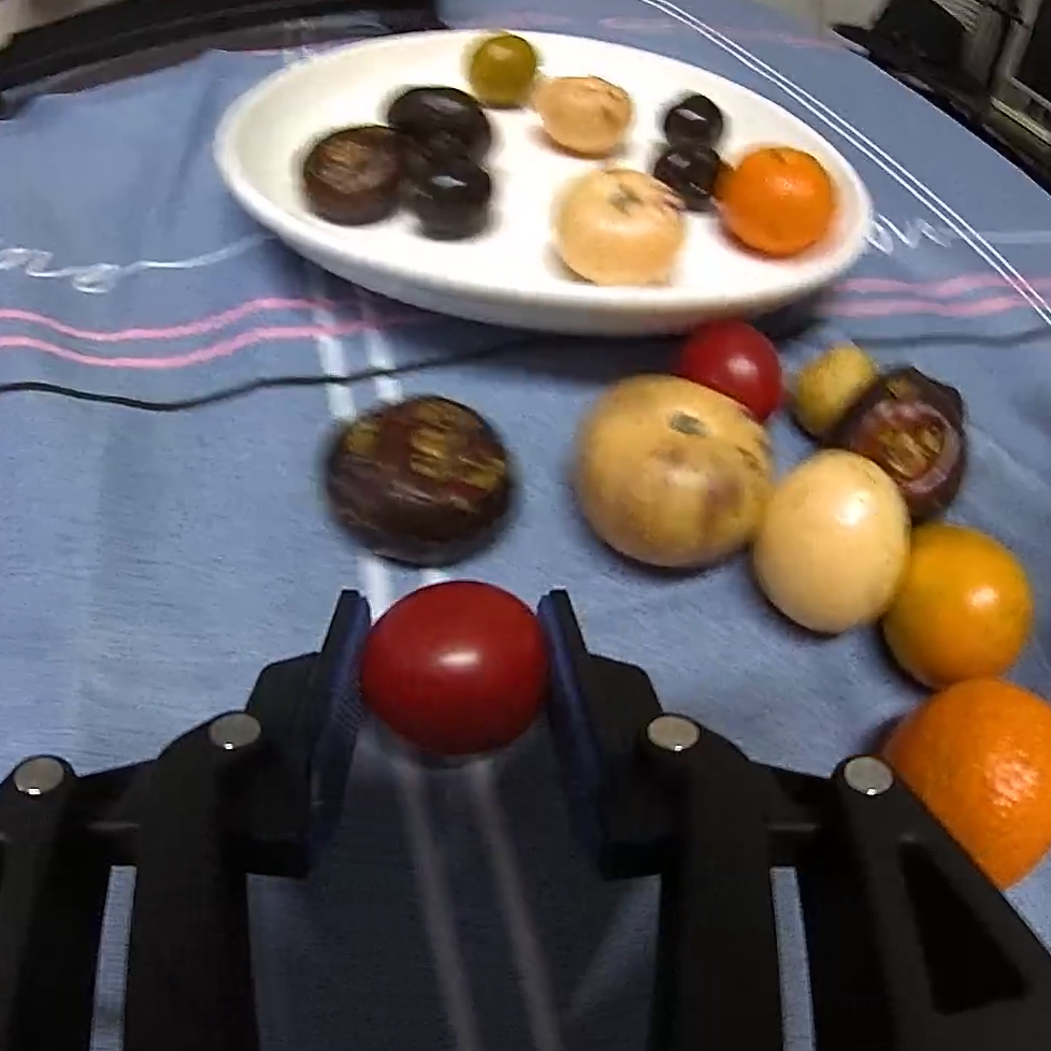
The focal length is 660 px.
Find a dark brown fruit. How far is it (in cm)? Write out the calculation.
Position in the image: (417, 477)
Edges: (331, 508), (508, 459)
Span in pixels = √((508 − 331)² + (508 − 459)²) = 184 px
Real span ≈ 4.0 cm
Distance from the camera = focal length × real span / span in pixels = 660 × 4.0 / 184 = 14.3 cm
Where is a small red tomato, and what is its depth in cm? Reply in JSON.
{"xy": [452, 666], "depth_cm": 9.6}
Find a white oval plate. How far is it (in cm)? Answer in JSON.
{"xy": [489, 292], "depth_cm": 15.5}
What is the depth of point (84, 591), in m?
0.132
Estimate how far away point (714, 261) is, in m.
0.215
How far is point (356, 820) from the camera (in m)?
0.106
